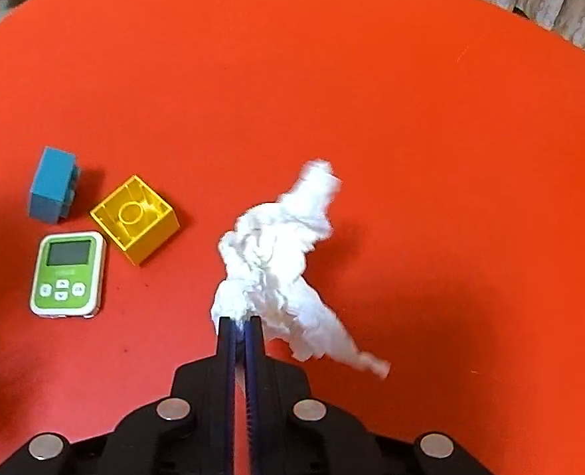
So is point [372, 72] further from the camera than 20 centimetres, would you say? yes
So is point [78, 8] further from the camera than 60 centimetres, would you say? no
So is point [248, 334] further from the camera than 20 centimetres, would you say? no
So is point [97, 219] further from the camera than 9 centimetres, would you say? yes
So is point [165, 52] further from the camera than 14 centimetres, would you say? yes
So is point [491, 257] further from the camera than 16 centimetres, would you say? yes
